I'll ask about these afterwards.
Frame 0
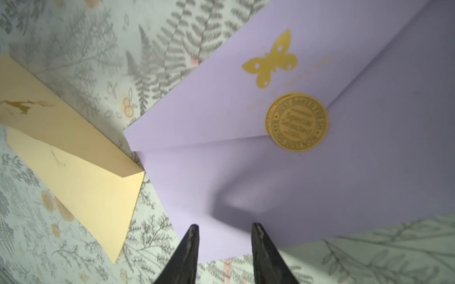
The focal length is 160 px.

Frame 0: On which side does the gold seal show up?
right

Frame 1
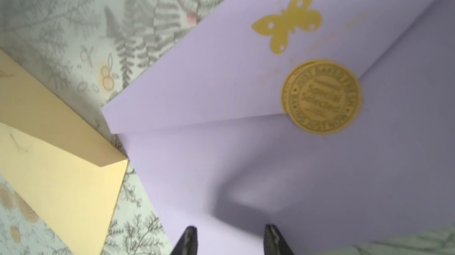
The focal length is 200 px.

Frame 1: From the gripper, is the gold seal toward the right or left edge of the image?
right

